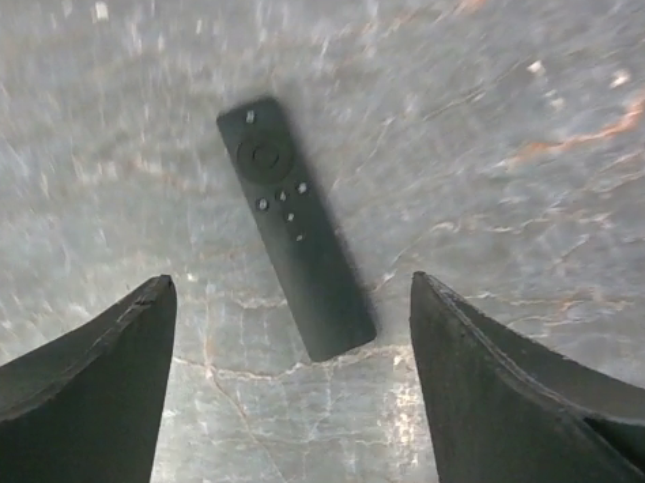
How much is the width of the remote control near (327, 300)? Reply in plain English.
I'd estimate 3.9 cm.
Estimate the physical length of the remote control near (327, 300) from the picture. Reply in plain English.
14.9 cm or so.
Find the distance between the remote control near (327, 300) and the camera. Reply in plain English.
The depth is 31.7 cm.
